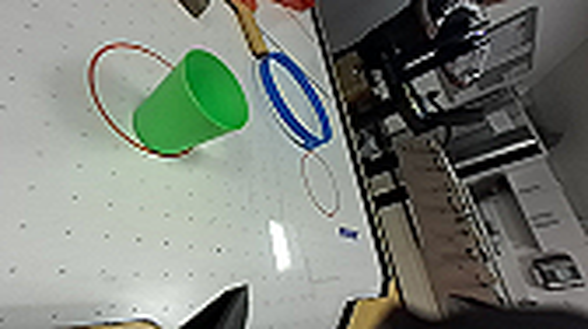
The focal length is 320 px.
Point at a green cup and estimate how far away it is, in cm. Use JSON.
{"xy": [187, 103], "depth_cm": 24.9}
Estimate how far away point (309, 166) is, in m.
0.57
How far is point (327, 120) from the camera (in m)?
0.67
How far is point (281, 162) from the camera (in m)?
0.49
